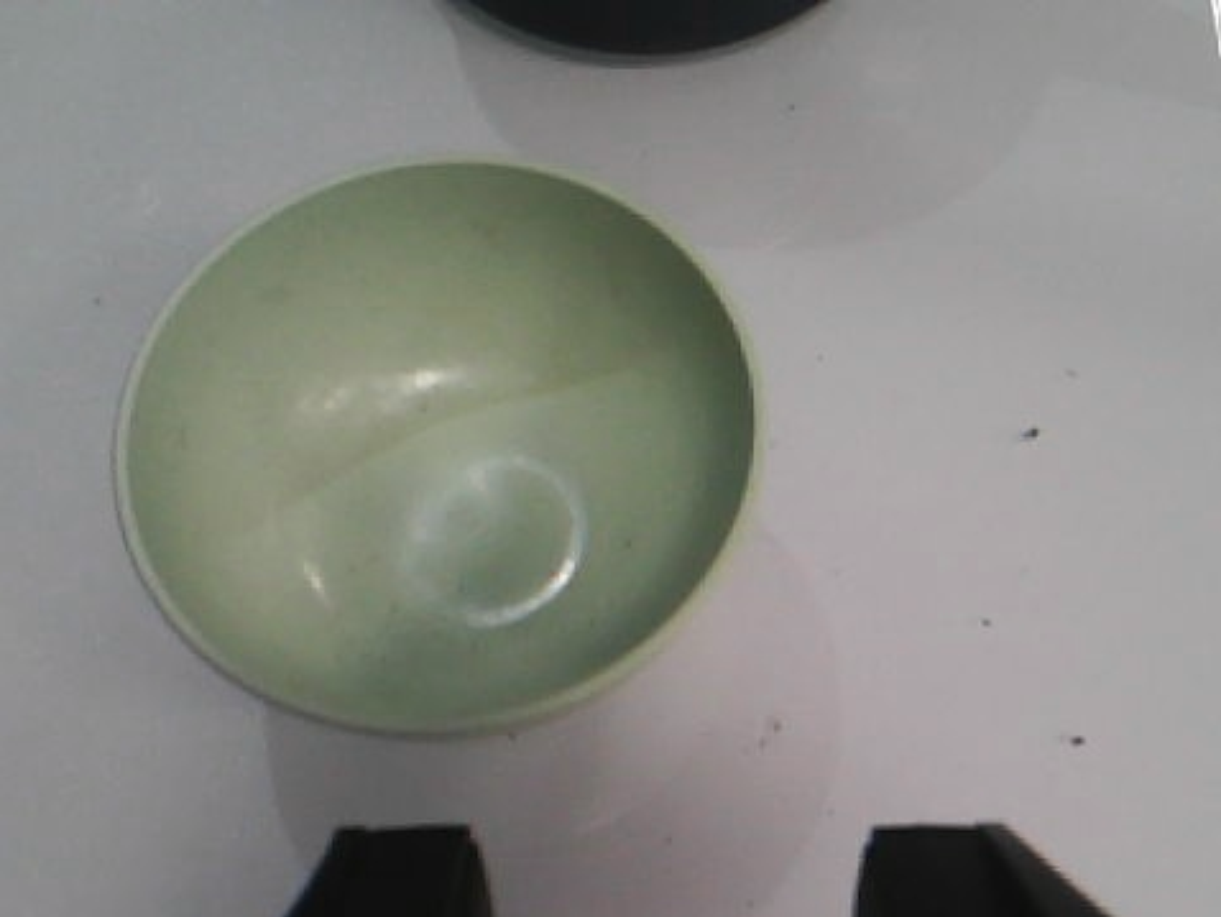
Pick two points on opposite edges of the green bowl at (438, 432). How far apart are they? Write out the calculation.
Real size ≈ 13.4 cm
Edge pixels: (118, 448), (754, 448)
Size in pixels = 754 - 118 = 636 px
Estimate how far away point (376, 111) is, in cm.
37.1
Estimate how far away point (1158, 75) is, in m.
0.376
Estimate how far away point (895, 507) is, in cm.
32.0
